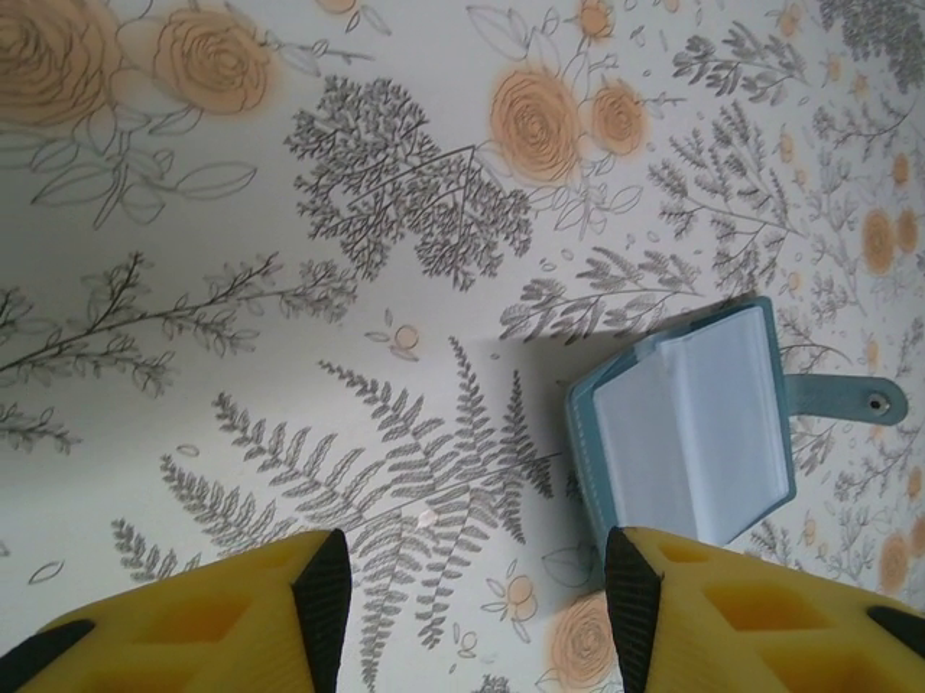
Input: Going to the snap and then back again, does the gripper move rightward first, in the camera's view?
Output: yes
Input: Which half of the photo would a careless crop have to discard to lose the snap, right or left?
Output: right
